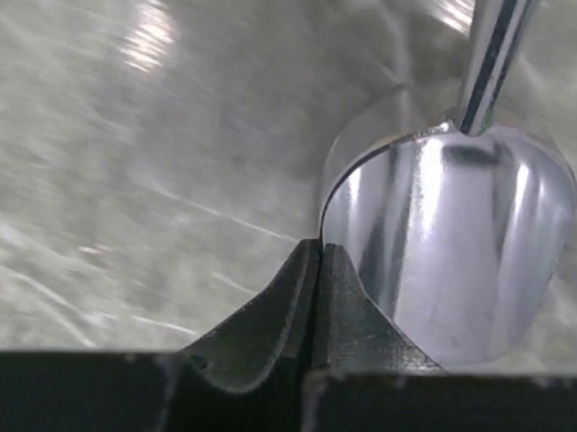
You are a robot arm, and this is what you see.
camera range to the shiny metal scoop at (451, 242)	0.147 metres
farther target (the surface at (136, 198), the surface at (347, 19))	the surface at (136, 198)
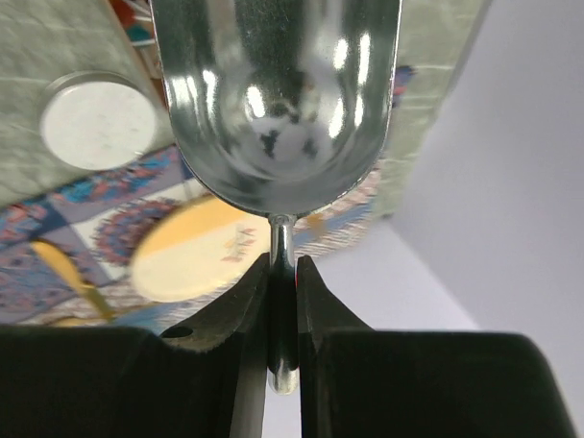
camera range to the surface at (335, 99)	0.118 metres
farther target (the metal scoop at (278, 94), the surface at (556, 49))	the surface at (556, 49)
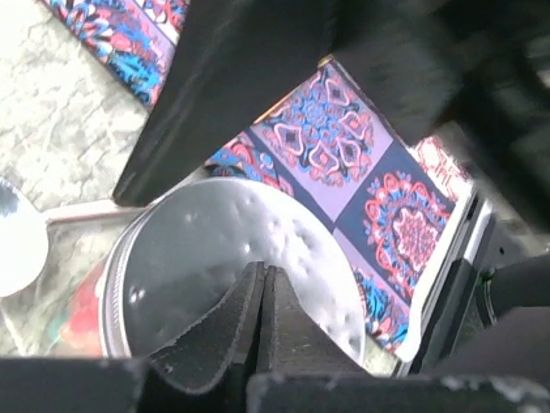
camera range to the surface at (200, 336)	0.091 metres
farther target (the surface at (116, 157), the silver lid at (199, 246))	the surface at (116, 157)
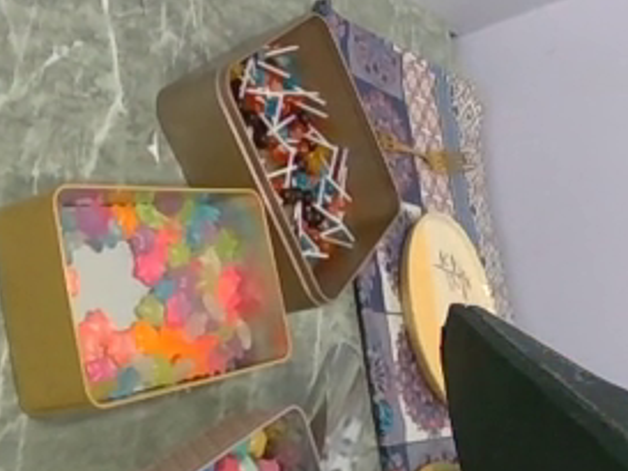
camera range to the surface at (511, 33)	1.169 metres
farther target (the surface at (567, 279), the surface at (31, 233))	the surface at (567, 279)
